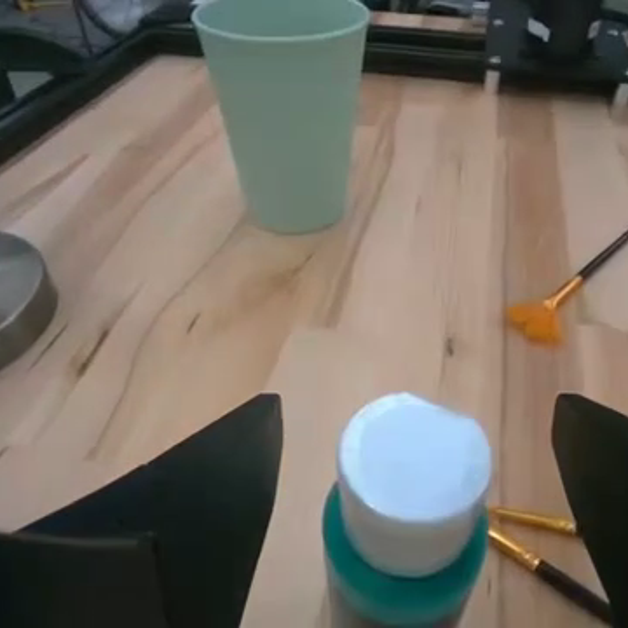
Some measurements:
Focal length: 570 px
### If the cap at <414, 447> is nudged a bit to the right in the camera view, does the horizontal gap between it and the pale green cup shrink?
no

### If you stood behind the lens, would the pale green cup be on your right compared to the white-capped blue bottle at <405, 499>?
no

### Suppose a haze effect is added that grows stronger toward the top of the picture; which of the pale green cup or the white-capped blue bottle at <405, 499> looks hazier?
the pale green cup

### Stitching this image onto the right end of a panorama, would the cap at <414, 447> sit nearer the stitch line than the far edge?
no

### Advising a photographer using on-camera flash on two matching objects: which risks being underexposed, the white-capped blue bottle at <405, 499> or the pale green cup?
the pale green cup

